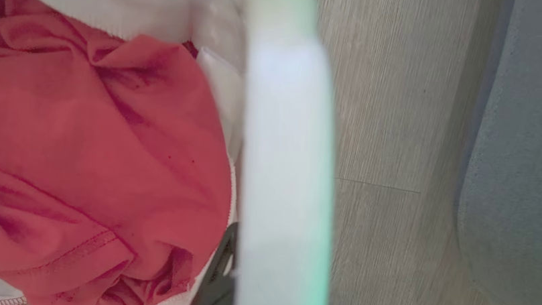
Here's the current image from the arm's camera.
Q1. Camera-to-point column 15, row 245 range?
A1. 0.143 meters

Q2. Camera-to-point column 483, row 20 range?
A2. 0.421 meters

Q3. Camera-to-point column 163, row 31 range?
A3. 0.169 meters

